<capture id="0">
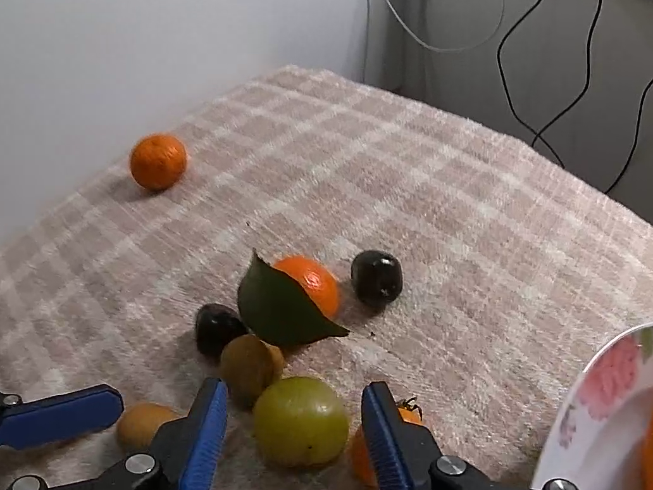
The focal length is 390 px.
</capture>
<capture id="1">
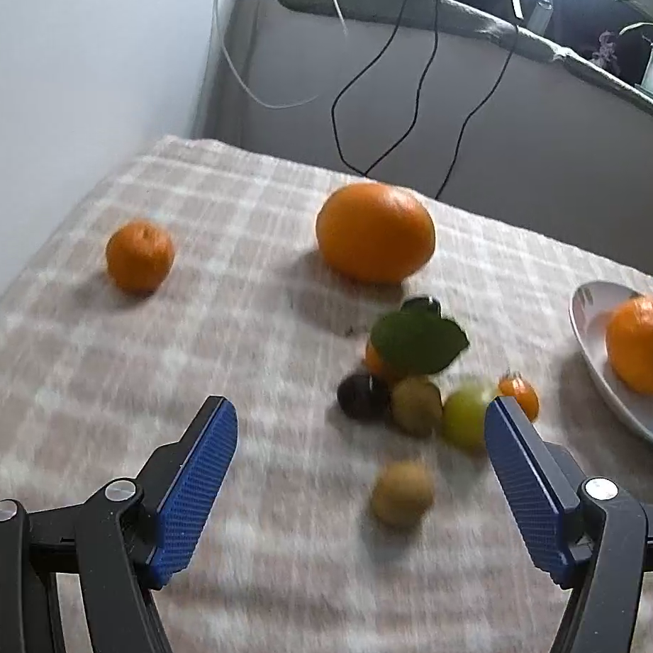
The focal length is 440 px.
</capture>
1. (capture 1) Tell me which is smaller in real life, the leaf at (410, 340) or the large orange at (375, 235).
the leaf
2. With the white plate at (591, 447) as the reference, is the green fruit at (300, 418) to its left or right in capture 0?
left
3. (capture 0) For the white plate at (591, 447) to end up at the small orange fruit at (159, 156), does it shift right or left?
left
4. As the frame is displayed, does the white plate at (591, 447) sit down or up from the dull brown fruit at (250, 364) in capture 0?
down
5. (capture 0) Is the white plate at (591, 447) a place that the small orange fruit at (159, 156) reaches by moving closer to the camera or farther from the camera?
closer
